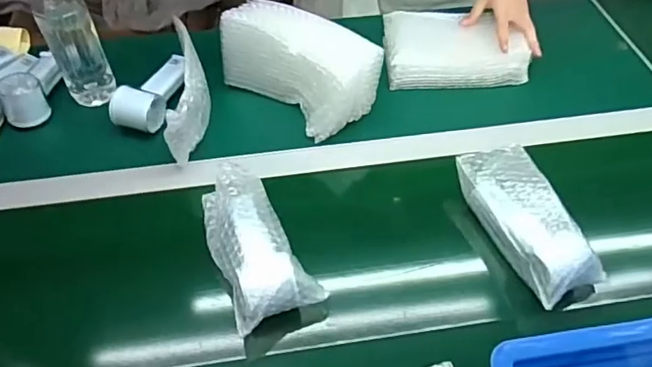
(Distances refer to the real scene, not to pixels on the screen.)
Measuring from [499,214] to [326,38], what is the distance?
0.314 m

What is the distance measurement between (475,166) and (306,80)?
0.253 meters

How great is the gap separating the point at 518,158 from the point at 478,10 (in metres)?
0.307

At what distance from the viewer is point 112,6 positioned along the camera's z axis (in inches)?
61.62

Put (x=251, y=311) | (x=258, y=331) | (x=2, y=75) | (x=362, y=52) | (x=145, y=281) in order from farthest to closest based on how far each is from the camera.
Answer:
(x=145, y=281) → (x=2, y=75) → (x=362, y=52) → (x=258, y=331) → (x=251, y=311)

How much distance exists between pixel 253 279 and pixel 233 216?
84mm

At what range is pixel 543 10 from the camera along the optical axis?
3.387 ft

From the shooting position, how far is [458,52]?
2.639ft

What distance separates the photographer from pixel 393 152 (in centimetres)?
71.4

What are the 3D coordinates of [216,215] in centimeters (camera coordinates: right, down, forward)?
(-13.1, 3.9, 63.9)

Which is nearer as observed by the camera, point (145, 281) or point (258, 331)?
point (258, 331)

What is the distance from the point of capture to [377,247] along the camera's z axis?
2.867 ft

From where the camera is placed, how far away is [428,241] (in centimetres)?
87.5

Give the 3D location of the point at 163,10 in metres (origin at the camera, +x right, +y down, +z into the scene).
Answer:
(-0.447, -0.476, 1.464)

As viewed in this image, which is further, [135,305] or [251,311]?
[135,305]

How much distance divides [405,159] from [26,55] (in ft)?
1.937

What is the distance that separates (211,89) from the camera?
2.608 ft

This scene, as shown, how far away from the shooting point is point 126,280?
1053 millimetres

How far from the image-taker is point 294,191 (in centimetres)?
82.0

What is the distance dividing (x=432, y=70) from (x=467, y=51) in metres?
0.065

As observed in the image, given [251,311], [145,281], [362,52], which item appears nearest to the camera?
[251,311]

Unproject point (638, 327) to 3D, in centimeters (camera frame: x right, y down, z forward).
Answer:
(24.7, 11.4, 42.8)

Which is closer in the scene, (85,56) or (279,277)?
(279,277)
